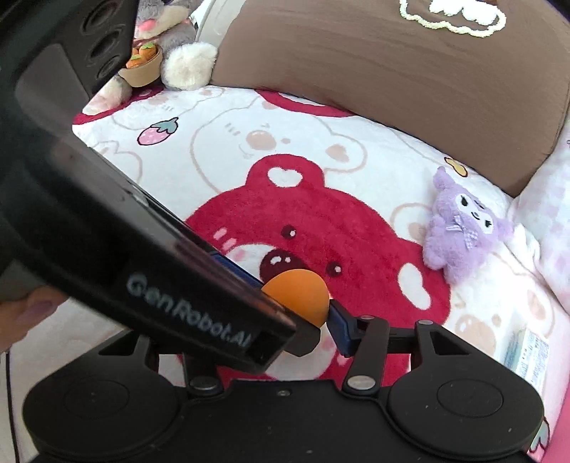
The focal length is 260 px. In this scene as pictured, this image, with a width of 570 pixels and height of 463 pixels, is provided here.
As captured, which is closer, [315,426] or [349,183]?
[315,426]

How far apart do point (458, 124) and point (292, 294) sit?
0.324 meters

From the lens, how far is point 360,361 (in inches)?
2.59

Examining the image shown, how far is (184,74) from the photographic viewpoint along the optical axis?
409 millimetres

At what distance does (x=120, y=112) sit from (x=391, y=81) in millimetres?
472

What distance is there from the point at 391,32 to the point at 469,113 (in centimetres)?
14.9

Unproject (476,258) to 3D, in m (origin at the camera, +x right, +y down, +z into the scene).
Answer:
(0.167, 0.011, 0.184)

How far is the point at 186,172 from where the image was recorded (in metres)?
0.280

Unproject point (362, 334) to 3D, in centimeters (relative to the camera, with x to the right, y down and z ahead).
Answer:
(3.2, 3.6, 9.9)

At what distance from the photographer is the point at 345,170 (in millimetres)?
281

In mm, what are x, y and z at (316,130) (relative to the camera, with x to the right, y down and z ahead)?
(46, -156, 331)

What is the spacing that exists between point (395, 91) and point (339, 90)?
0.091 metres

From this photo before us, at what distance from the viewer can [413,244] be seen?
8.76 inches

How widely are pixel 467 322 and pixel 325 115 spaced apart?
12.82 inches

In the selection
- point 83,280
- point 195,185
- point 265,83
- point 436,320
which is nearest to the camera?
point 83,280

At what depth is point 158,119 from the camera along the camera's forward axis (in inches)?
14.56

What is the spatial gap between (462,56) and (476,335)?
0.319m

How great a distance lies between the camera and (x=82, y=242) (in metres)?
0.035

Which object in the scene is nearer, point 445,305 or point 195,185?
point 445,305

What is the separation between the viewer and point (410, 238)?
22.7 centimetres

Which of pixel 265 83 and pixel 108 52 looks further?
pixel 265 83

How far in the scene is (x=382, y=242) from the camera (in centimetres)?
22.3

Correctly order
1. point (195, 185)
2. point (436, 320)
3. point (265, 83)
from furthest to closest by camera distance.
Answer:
1. point (265, 83)
2. point (195, 185)
3. point (436, 320)
